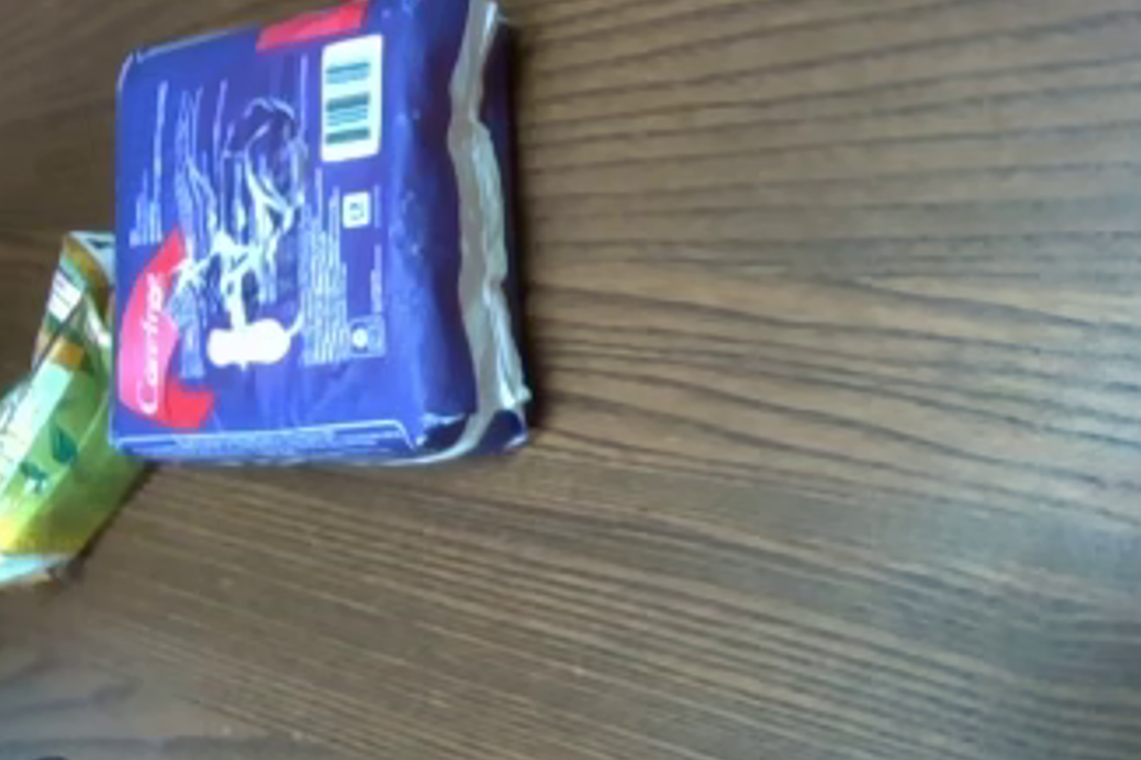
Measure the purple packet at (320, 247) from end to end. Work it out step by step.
Physical size ≈ 12.3 cm
Opposite edges: (320, 12), (320, 460)
Size in pixels = 460 − 12 = 448 px
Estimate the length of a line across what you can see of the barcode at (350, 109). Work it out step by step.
Physical size ≈ 3.3 cm
Opposite edges: (350, 40), (350, 159)
Size in pixels = 159 − 40 = 119 px
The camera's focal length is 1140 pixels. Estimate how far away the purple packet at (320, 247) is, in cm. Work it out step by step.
Distance = focal length × physical size / size in pixels = 1140 × 12.3 / 448 = 31.3 cm
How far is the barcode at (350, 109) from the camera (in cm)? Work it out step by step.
Distance = focal length × physical size / size in pixels = 1140 × 3.3 / 119 = 31.6 cm
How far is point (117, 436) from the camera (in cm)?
34.1
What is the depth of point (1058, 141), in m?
0.27
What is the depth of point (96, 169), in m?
0.44
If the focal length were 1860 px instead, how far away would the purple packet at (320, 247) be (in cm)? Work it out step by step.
Distance = focal length × physical size / size in pixels = 1860 × 12.3 / 448 = 51.1 cm
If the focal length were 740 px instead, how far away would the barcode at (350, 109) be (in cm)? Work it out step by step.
Distance = focal length × physical size / size in pixels = 740 × 3.3 / 119 = 20.5 cm
